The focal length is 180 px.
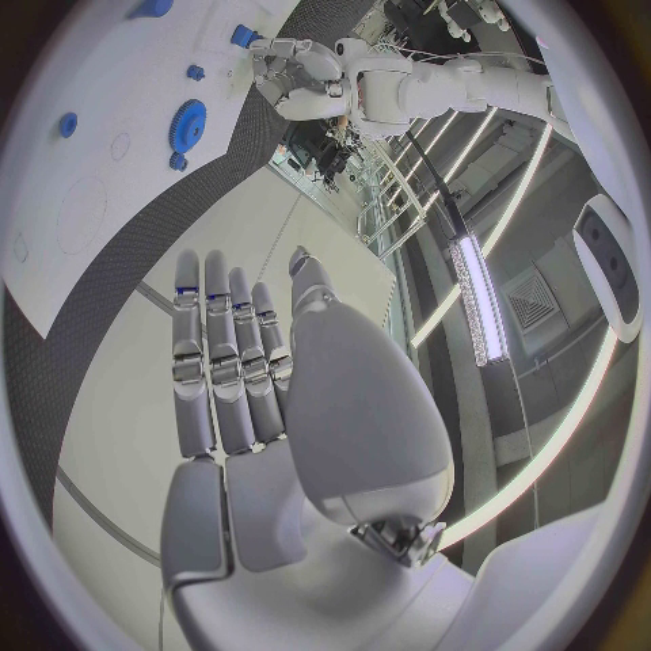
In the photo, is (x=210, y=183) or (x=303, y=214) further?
(x=303, y=214)

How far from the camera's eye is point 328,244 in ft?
4.18

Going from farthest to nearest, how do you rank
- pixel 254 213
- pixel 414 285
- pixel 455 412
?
pixel 414 285, pixel 455 412, pixel 254 213

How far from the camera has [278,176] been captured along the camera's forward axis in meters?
1.10

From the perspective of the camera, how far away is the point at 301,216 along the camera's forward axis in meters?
1.19

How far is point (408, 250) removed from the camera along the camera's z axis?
3.16 meters

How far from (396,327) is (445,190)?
7.547ft

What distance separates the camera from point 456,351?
6.624 ft

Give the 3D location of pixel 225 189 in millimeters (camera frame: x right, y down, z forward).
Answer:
(-245, -279, 381)

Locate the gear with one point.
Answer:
[187, 122]

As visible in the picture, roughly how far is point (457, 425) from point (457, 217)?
217.5 centimetres

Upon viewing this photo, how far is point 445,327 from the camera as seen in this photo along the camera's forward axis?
226.8cm

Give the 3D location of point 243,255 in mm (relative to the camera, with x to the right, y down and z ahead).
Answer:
(-472, -337, 1023)

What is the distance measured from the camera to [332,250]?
128.6 cm

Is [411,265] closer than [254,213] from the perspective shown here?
No

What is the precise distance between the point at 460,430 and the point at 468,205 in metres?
2.37

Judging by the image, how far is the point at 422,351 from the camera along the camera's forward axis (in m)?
2.39

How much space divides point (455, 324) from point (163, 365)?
3.00 metres
